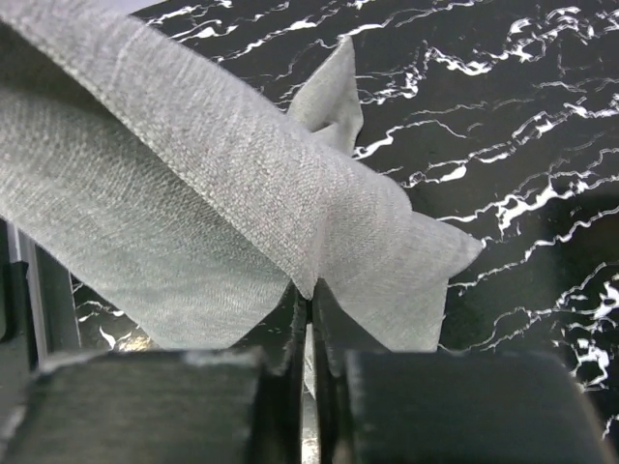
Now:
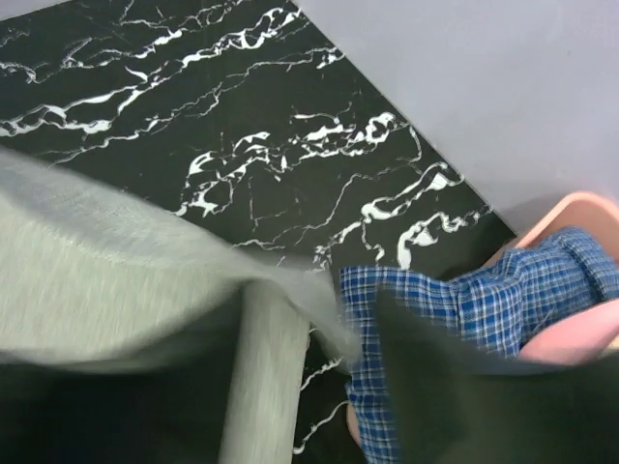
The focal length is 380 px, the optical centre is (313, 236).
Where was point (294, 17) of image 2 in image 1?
out of view
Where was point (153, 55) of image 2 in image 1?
out of view
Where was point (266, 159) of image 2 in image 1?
[575, 27]
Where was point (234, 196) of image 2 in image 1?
[546, 51]
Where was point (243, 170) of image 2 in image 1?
[554, 34]
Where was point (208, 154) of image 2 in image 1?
[526, 20]
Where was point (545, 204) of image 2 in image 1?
out of view
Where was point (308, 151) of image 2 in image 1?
[615, 23]
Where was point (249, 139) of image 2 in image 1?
[561, 12]
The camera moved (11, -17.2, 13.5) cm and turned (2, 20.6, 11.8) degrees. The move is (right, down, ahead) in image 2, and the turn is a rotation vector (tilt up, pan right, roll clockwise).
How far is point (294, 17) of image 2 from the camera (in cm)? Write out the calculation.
Same point in image 1: out of view, so can't triangulate
Depth by eye ~ 39.9 cm
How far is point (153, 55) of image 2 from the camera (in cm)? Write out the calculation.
Same point in image 1: out of view, so can't triangulate
Depth by eye ~ 34.6 cm
